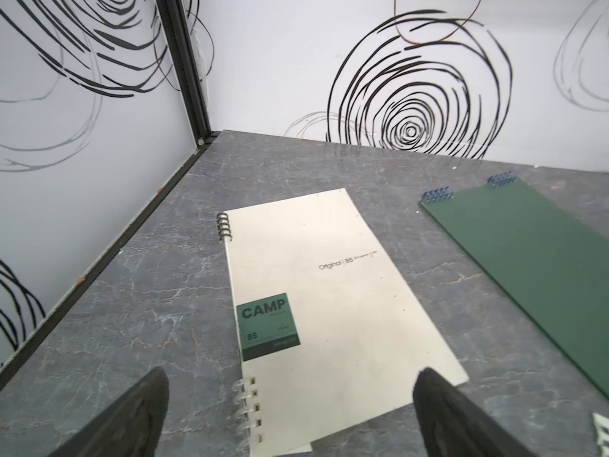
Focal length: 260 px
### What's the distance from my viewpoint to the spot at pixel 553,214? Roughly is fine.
I'd estimate 0.38 metres.

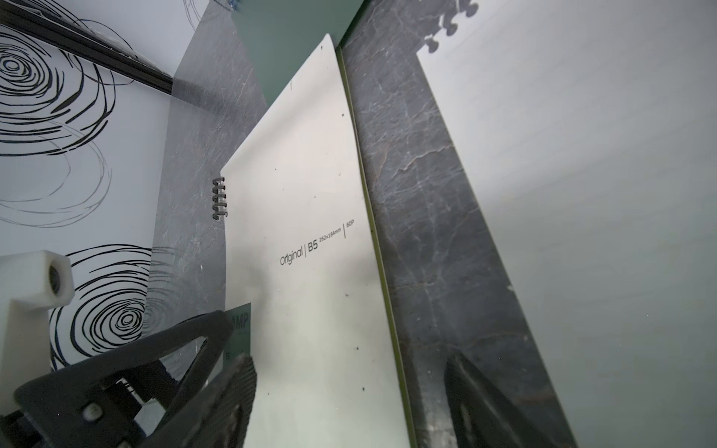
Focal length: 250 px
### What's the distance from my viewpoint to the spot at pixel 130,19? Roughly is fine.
I'd estimate 0.53 metres.

